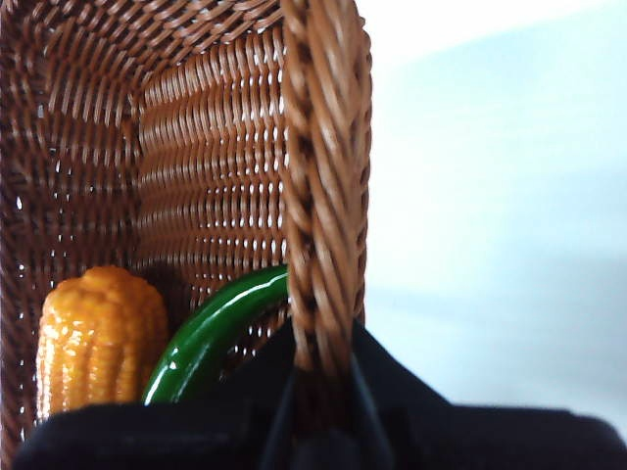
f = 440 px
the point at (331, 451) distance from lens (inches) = 3.1
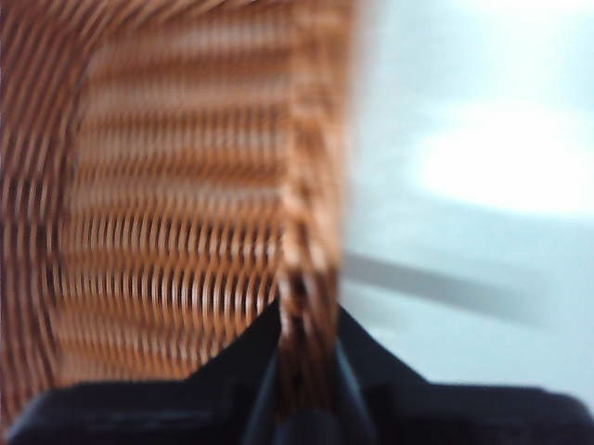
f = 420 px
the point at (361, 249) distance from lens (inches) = 6.7
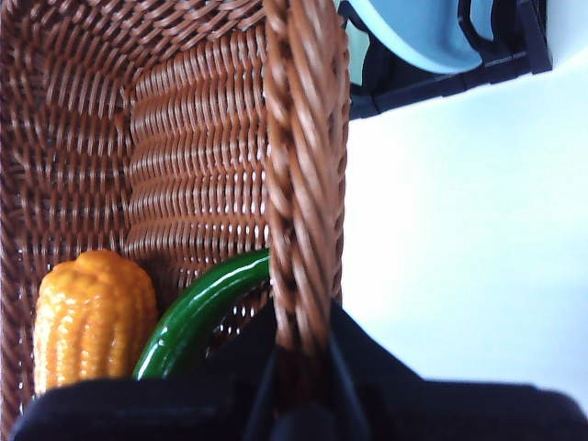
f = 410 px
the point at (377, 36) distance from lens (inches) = 13.5
